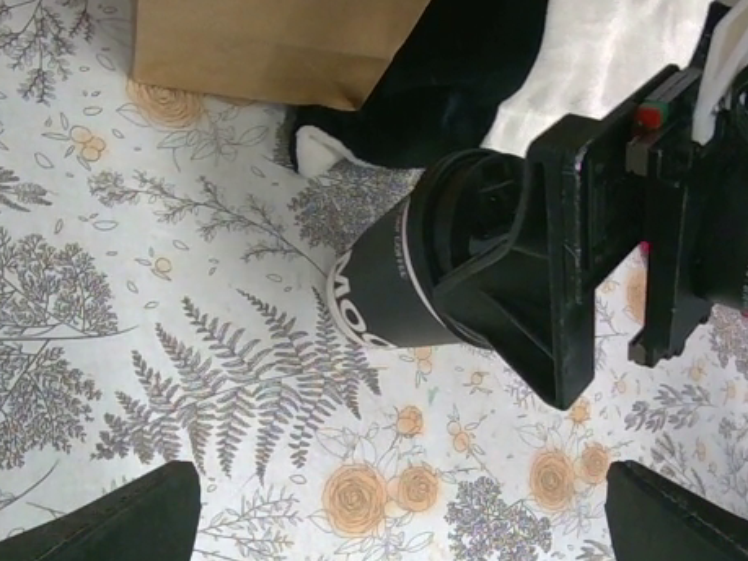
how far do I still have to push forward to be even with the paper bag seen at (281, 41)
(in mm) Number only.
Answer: 248
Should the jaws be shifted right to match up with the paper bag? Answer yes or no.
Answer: no
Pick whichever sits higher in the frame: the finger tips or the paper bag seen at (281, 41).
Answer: the paper bag seen at (281, 41)
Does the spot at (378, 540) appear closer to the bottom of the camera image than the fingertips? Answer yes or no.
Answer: yes
